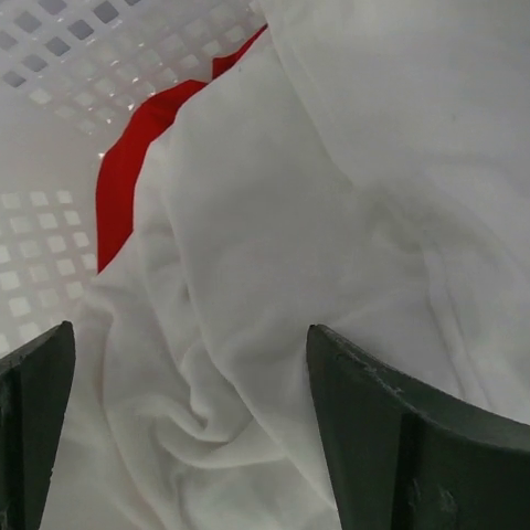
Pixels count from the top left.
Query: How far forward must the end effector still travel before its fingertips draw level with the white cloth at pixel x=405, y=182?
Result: 26 mm
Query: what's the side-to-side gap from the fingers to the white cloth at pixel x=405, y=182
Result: 62 mm to the right
